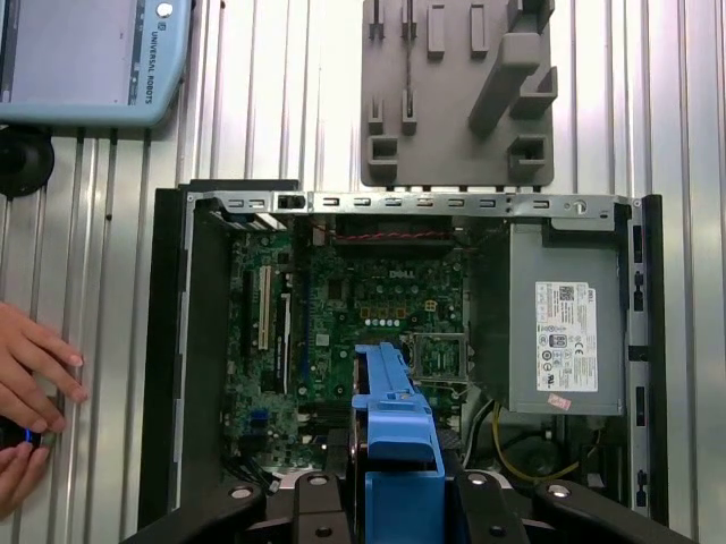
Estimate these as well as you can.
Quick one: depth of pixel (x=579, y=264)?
Somewhere near 324 mm.
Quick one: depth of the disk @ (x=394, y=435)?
Somewhere near 124 mm.
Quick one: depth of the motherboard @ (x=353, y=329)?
Somewhere near 468 mm.
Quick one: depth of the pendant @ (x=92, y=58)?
Somewhere near 491 mm.
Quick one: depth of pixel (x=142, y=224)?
Somewhere near 508 mm.
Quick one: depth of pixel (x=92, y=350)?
Somewhere near 498 mm.
